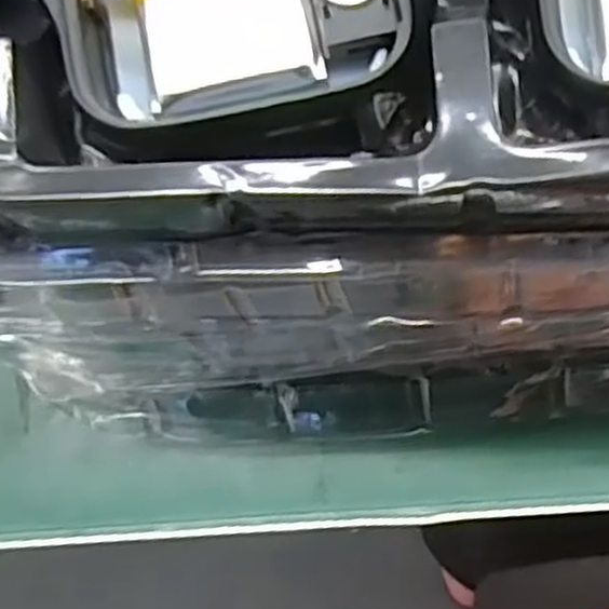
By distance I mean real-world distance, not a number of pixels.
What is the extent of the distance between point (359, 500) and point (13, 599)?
0.834m

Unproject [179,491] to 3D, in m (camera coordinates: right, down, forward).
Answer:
(-0.029, 0.045, 0.207)

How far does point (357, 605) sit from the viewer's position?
860 millimetres

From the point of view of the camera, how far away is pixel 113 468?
0.697 ft

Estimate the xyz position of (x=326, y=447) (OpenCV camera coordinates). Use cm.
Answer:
(0.6, 3.4, 19.8)

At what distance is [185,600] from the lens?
34.80 inches

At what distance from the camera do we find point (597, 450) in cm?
18.7

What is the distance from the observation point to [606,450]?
0.614 feet

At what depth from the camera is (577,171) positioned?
0.077 m

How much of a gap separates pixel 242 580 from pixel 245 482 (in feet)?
2.352

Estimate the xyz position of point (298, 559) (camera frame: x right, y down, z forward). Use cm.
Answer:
(-0.4, 26.5, 87.1)

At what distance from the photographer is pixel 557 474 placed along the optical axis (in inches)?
7.37

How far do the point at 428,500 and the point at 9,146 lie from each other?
5.10 inches

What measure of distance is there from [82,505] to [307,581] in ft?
2.293

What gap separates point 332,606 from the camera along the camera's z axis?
861 mm

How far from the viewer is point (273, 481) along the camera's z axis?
0.200 meters

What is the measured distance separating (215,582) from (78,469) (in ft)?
2.335
